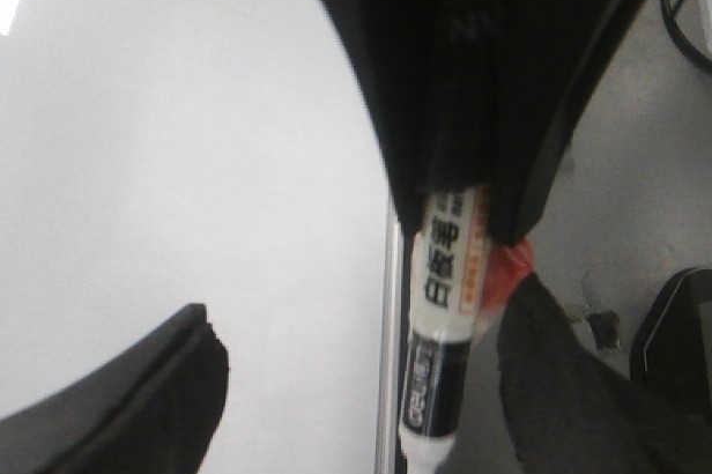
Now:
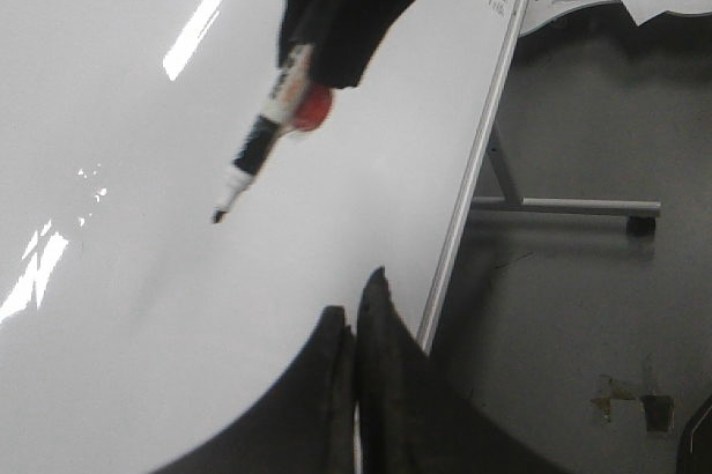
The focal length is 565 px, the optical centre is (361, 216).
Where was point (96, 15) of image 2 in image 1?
out of view
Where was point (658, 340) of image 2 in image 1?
[593, 255]
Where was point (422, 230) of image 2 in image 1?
[357, 264]
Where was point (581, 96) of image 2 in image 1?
hidden
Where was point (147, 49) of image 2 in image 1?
out of view
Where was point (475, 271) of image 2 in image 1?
hidden
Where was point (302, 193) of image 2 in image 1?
[194, 272]
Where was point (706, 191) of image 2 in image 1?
[617, 90]
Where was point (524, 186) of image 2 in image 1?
hidden
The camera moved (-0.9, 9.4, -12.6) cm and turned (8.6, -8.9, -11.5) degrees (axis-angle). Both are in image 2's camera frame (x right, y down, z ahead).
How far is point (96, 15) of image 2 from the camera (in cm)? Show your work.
Same point in image 1: out of view, so can't triangulate
Depth: about 43.6 cm
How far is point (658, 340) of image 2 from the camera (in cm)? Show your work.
Same point in image 1: (593, 255)
Lens distortion: small
Corrected for the turn = (593, 255) rotated by (-8.6, 8.9, 11.5) degrees = (689, 409)
Disparity in y = 409 - 340 = 69 px
Pixels from centre = 409 - 216 = 193 px
Depth = (focal length * move down - pixels from centre * move ahead) / disparity = (565 * 9.4 - 193 * (-12.6)) / 69 = (5311 - (-2431.8)) / 69 = 7742.8 / 69 = 112.2 cm
